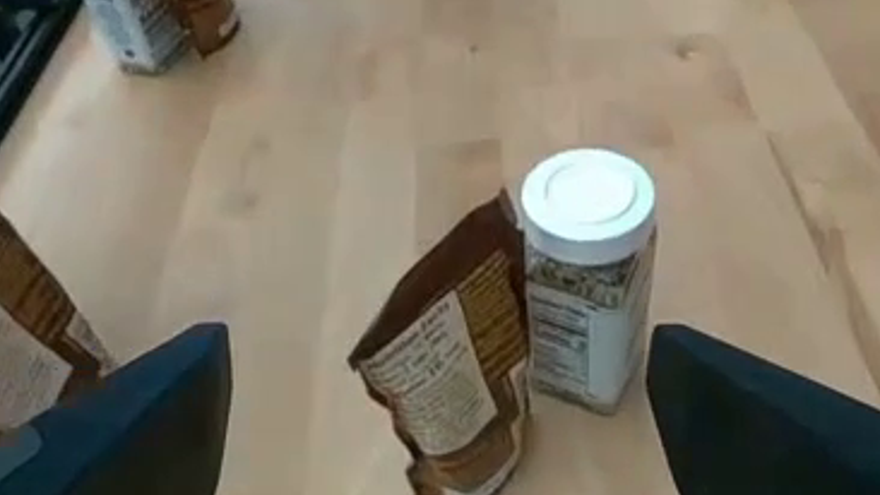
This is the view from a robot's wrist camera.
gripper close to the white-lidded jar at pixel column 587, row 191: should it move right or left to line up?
right

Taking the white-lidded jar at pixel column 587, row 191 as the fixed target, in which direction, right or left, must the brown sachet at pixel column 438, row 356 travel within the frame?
right

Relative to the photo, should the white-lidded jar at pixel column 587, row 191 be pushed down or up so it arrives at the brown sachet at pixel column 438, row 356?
down

